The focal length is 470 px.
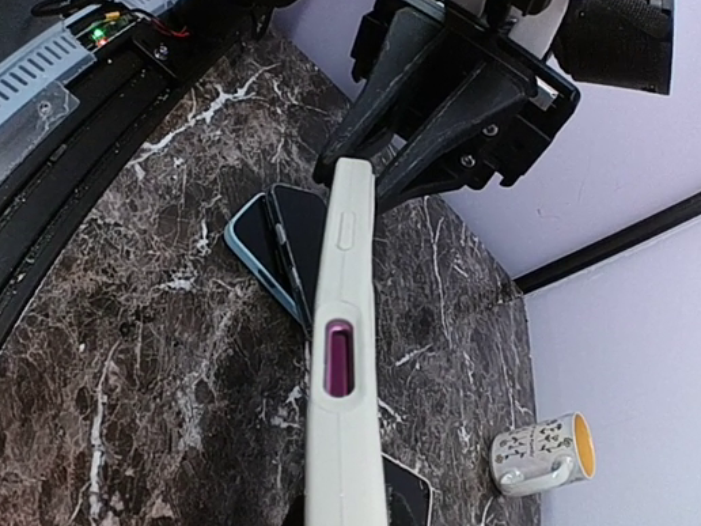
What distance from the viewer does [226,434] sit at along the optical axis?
0.956 ft

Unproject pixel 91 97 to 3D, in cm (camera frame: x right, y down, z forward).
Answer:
(-20.0, -13.0, 30.8)

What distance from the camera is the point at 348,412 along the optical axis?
2.84 inches

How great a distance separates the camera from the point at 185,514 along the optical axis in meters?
0.243

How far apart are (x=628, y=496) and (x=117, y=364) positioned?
0.689 metres

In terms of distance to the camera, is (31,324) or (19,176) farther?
(19,176)

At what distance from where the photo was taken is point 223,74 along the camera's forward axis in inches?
17.80

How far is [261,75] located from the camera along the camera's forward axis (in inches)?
19.92

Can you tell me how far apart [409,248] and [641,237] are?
53.2cm

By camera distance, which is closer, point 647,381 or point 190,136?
point 190,136

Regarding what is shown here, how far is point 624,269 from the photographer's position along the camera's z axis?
79.6 centimetres

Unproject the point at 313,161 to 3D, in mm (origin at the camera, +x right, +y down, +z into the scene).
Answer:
(-42, -114, 512)

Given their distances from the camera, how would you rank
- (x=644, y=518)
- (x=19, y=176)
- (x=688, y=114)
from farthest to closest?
1. (x=688, y=114)
2. (x=644, y=518)
3. (x=19, y=176)

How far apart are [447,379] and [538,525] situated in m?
0.300

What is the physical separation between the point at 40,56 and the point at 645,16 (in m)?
0.401

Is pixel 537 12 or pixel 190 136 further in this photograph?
pixel 190 136

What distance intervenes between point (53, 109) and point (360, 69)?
0.225 meters

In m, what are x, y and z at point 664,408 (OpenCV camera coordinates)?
(0.494, 0.223, 0.590)

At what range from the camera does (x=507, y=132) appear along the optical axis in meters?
0.200

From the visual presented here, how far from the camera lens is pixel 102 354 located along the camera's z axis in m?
0.249

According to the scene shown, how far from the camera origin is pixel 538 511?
59.1cm

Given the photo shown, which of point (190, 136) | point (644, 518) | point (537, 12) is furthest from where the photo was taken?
point (644, 518)

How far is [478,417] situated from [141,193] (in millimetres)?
473
